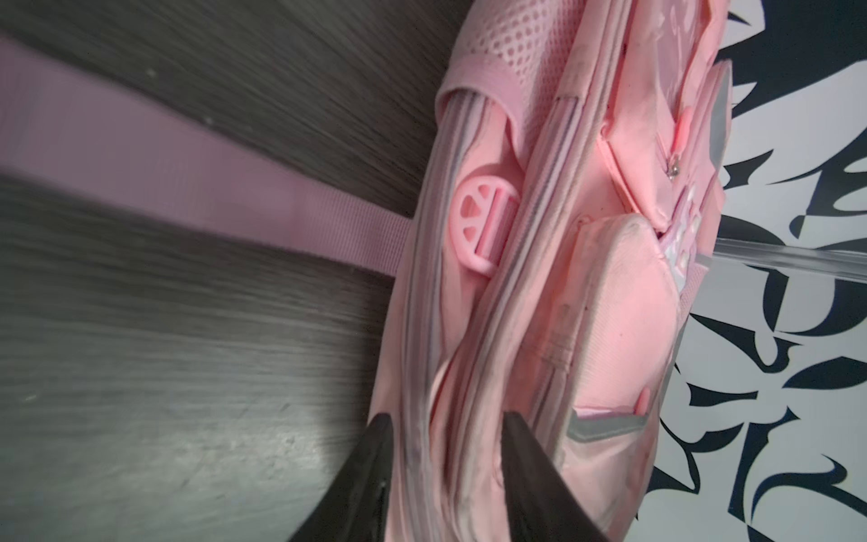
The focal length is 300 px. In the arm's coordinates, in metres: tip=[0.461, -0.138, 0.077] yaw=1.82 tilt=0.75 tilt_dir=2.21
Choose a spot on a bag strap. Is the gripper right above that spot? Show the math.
Bag strap: pixel (187, 187)
Where the gripper would land: (429, 425)
Offset right in the image ~ -0.050 m
Offset up in the image ~ 0.071 m
Image right, in the arm's axes = (cos(yaw), sin(yaw)) = (cos(1.82), sin(1.82)) = (-0.247, 0.969)
Image up, in the arm's axes = (-sin(yaw), cos(yaw)) = (-0.969, -0.247)
Move = offset right * image right + offset up * image up = -0.050 * (-0.247, 0.969) + 0.071 * (-0.969, -0.247) = (-0.056, -0.066) m
Target = tip + move = (0.461, -0.138) + (-0.056, -0.066) = (0.405, -0.204) m
Distance to move = sqrt((-0.056)**2 + (-0.066)**2) = 0.087 m
Lined up (within 0.02 m)? 0.087 >= 0.02, so no
